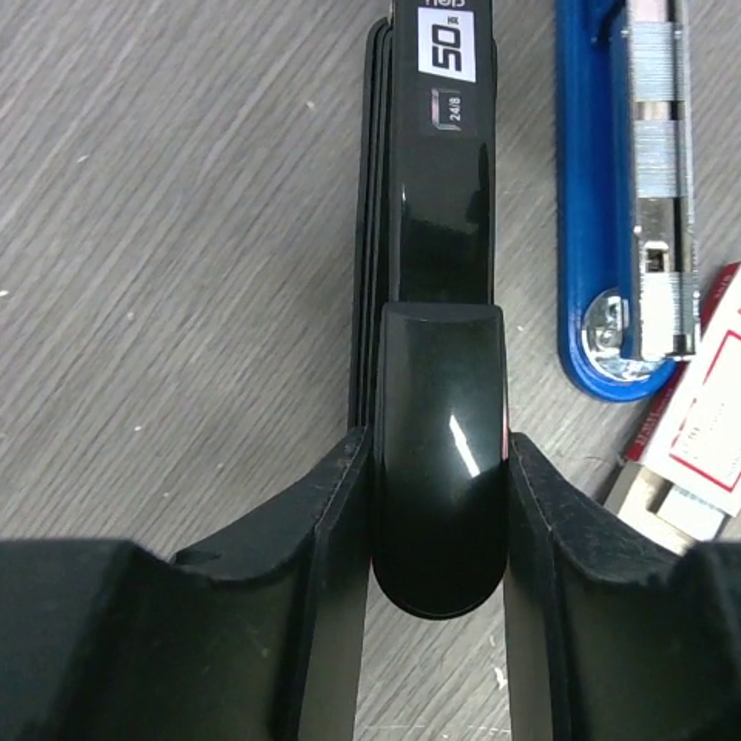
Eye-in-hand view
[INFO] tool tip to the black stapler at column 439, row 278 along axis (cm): 1.8
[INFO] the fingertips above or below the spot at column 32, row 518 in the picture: above
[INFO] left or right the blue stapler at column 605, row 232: right
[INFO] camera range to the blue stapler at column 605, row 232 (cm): 17.5
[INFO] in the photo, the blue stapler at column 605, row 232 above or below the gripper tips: above
